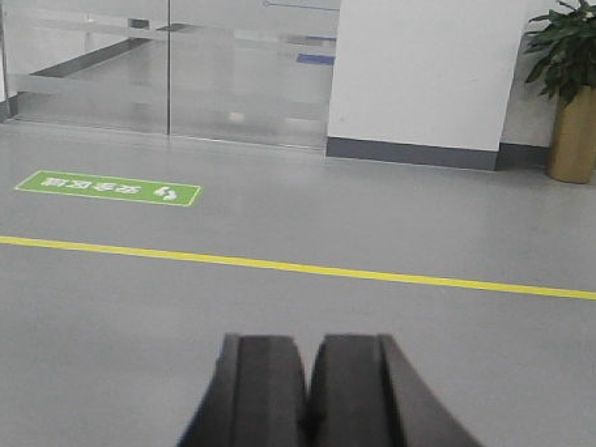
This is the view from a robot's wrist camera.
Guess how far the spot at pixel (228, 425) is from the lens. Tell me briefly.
About 0.10 metres from the camera.
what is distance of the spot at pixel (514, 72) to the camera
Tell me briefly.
3.54 metres.
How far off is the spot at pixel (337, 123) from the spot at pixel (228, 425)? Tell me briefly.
About 3.51 metres, straight-line.
